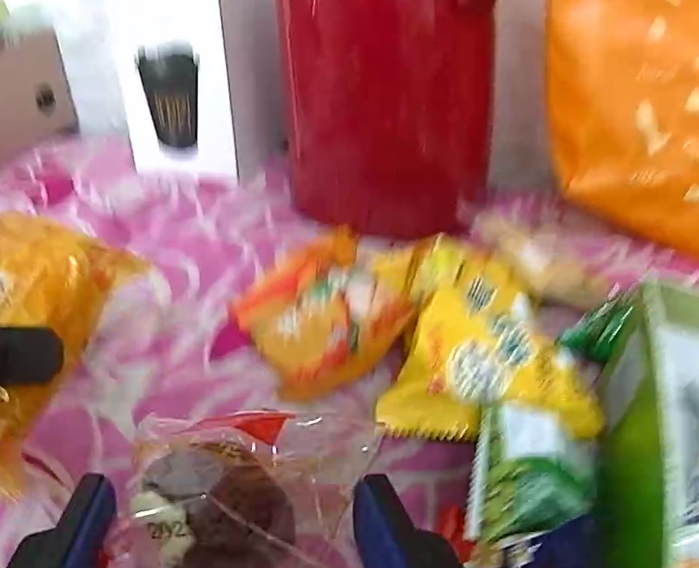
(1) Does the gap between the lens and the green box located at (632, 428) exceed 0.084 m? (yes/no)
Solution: yes
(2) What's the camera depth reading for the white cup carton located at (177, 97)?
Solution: 0.347 m
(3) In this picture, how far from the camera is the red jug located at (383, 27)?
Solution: 0.262 m
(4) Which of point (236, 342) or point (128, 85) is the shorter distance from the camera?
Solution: point (236, 342)
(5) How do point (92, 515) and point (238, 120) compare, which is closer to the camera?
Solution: point (92, 515)
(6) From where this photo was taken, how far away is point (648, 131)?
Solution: 0.249 m
